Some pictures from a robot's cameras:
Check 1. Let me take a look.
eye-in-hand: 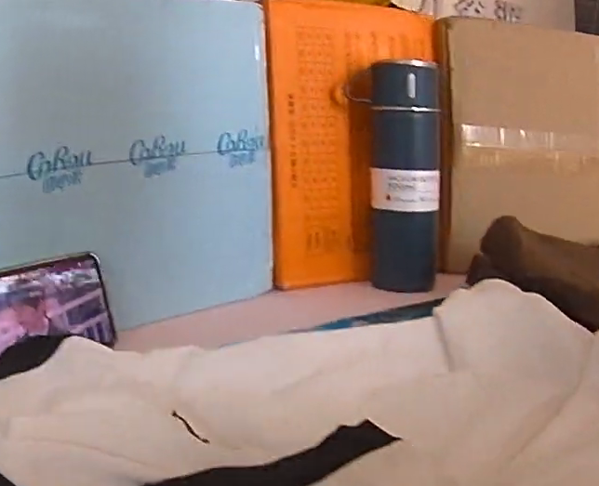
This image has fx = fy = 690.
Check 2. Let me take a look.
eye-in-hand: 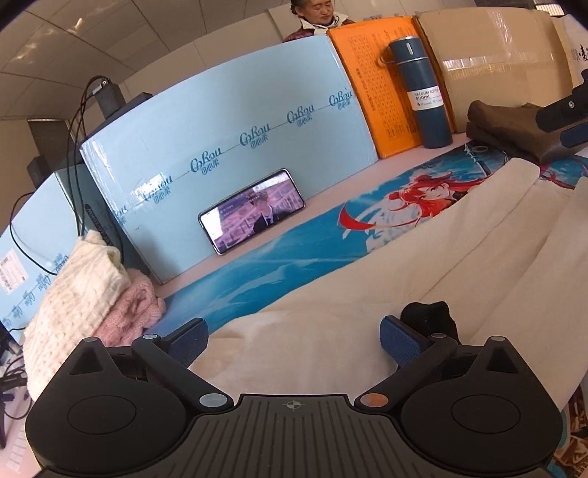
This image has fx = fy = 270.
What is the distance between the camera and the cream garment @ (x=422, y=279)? Roughly 18.4cm
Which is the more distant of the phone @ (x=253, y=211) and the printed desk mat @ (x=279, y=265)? The phone
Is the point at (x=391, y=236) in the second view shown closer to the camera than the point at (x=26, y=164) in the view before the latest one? Yes
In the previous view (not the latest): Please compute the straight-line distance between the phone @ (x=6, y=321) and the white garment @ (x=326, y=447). Roughly 25.4cm
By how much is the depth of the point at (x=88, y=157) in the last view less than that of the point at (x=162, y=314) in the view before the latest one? 24.6cm
